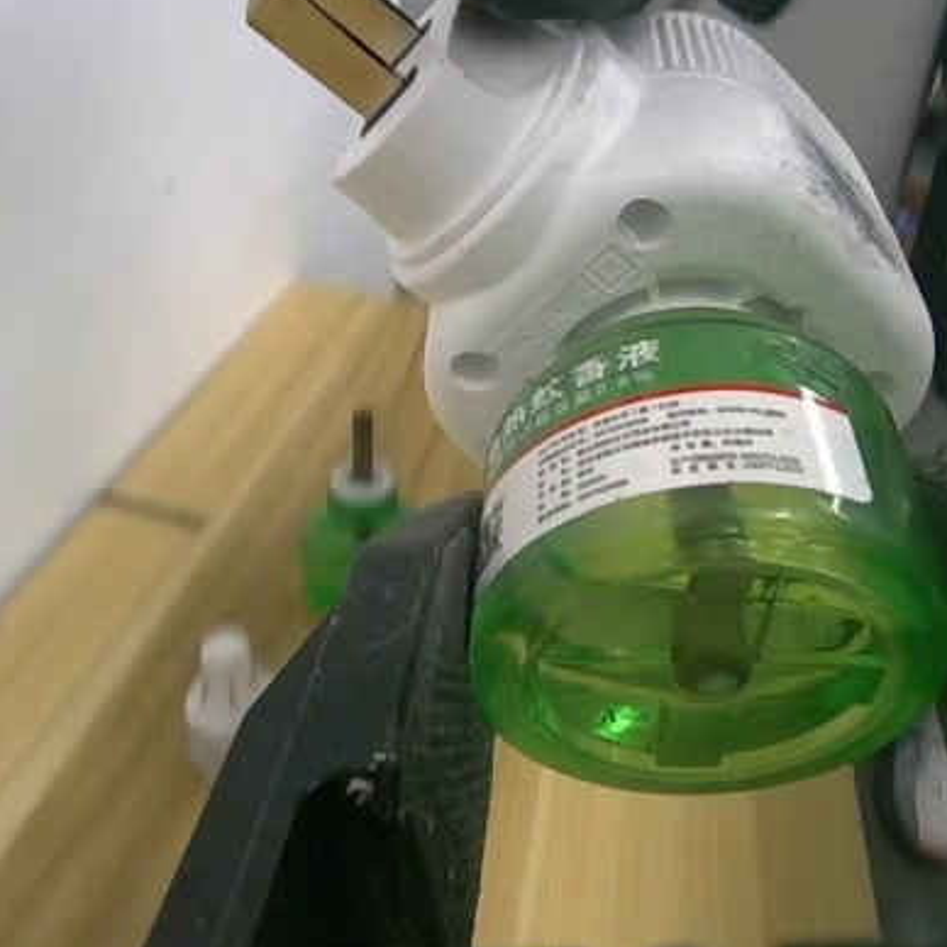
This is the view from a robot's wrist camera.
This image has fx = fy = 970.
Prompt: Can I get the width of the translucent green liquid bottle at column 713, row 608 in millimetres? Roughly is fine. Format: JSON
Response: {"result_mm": 37}

